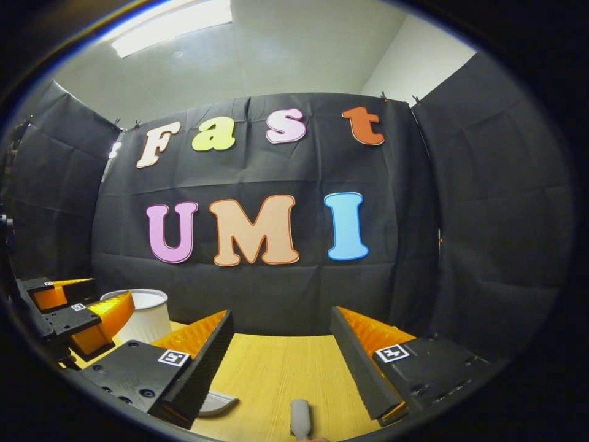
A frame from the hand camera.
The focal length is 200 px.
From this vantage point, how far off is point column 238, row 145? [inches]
24.5in
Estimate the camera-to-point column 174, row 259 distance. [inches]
22.3in
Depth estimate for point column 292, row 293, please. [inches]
22.4in
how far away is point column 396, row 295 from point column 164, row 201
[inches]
35.1in
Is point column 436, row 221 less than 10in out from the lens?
no
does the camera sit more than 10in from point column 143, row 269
yes
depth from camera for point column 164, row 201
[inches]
23.4in
